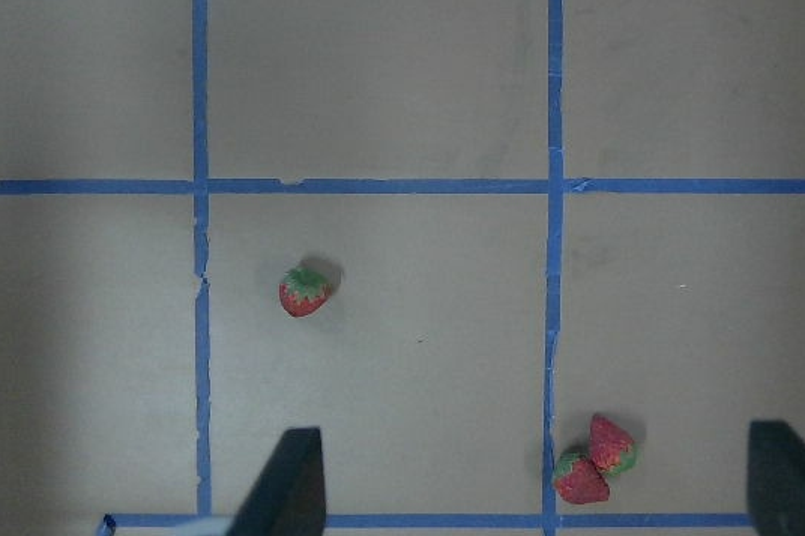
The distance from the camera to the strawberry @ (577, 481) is 0.47 m.
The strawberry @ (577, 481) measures 0.03 m across.
